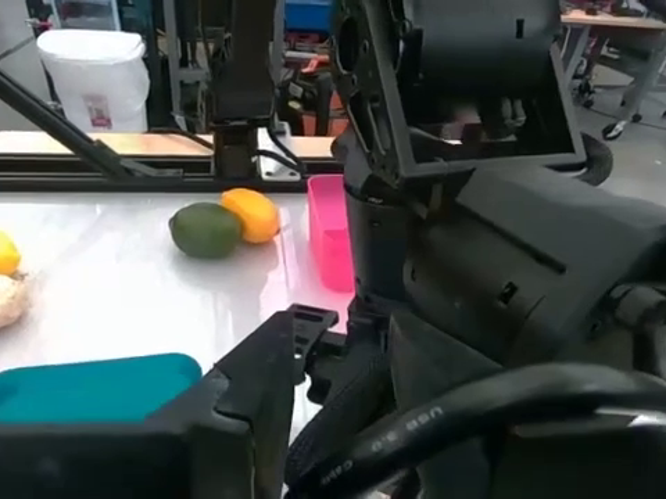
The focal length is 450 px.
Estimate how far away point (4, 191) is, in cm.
55.4
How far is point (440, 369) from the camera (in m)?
0.08
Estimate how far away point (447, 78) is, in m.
0.16
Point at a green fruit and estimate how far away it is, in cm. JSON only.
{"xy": [206, 226], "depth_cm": 44.7}
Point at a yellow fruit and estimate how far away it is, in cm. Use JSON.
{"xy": [251, 207], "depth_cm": 46.9}
